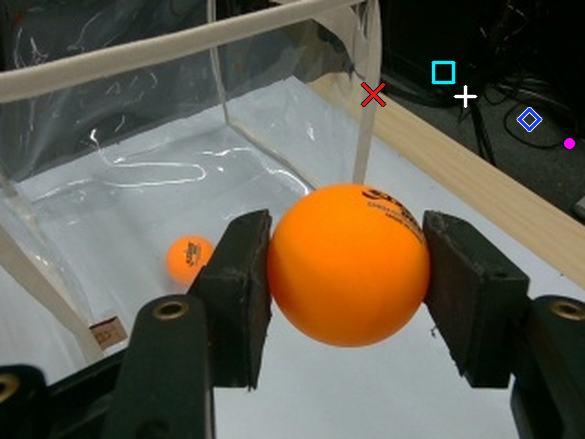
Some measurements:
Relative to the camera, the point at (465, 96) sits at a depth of one hundred fifty-seven centimetres.
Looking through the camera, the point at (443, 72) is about one hundred fifty-two centimetres away.
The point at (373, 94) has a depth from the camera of twenty-eight centimetres.
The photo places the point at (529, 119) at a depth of one hundred fifty-two centimetres.
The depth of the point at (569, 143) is one hundred forty-four centimetres.
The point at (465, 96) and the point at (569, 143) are forty-three centimetres apart.
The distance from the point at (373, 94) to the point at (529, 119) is one hundred fifty-six centimetres.
